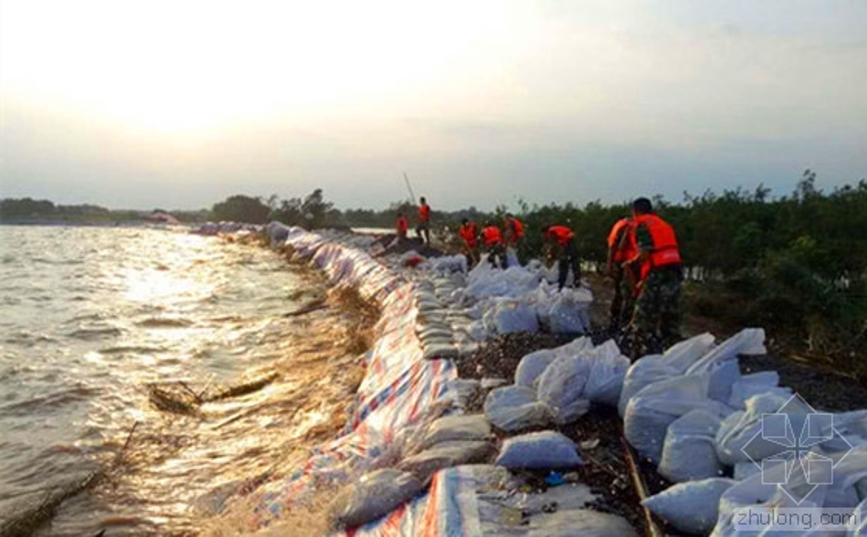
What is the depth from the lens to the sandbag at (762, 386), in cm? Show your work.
Edge pixels: (728, 404), (789, 388)
Actual size across the line of sight ≈ 35.4 cm
Apparent size = √((789 - 728)² + (404 - 388)²) = 63 px
Focal length ≈ 650 px
Depth = focal length × actual size / apparent size = 650 × 35.4 / 63 = 365.2 cm
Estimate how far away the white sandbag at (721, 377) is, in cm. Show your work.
Edge pixels: (736, 357), (716, 400)
Actual size across the line of sight ≈ 27.6 cm
Apparent size = √((736 - 716)² + (400 - 357)²) = 47 px
Depth = focal length × actual size / apparent size = 650 × 27.6 / 47 = 381.7 cm
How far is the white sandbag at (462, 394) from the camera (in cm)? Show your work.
Edge pixels: (472, 379), (452, 407)
Actual size across the line of sight ≈ 25.3 cm
Apparent size = √((472 - 452)² + (407 - 379)²) = 34 px
Depth = focal length × actual size / apparent size = 650 × 25.3 / 34 = 483.7 cm
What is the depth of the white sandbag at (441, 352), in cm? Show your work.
Edge pixels: (424, 352), (459, 350)
Actual size across the line of sight ≈ 31.7 cm
Apparent size = √((459 - 424)² + (352 - 350)²) = 35 px
Depth = focal length × actual size / apparent size = 650 × 31.7 / 35 = 588.7 cm
